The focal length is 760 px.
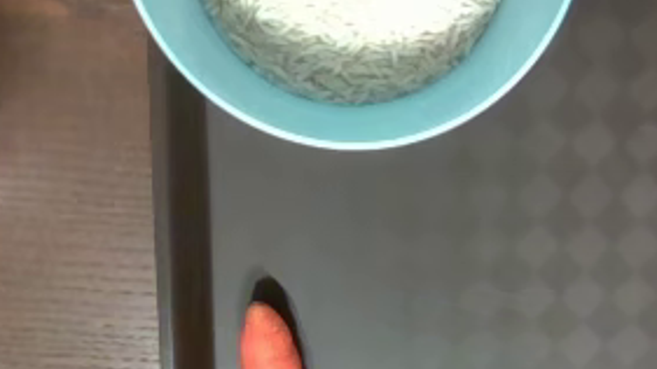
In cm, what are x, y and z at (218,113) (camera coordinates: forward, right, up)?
(24.8, -3.4, 2.2)

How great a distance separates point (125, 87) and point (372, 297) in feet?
0.344

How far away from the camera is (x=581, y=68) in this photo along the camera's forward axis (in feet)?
0.811

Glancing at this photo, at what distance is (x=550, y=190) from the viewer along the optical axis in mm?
251

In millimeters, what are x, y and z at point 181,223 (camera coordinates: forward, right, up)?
(249, -47, -13)

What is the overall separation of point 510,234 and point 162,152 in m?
0.116

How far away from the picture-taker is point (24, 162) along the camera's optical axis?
252 mm

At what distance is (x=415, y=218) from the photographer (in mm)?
252

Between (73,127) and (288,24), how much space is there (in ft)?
0.254

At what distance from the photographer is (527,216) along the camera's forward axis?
25.2 cm

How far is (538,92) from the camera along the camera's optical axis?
248mm

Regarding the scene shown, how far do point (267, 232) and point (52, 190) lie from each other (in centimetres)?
7.0

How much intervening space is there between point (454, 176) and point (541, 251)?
39mm

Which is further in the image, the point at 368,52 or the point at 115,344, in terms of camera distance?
the point at 115,344

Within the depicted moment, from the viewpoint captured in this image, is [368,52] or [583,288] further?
[583,288]

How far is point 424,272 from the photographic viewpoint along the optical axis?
0.253 meters

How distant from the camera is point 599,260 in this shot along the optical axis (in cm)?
25.3

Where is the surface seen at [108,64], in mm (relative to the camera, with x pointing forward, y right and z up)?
(249, -69, 37)

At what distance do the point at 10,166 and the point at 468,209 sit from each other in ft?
0.489

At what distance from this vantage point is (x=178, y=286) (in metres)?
0.248
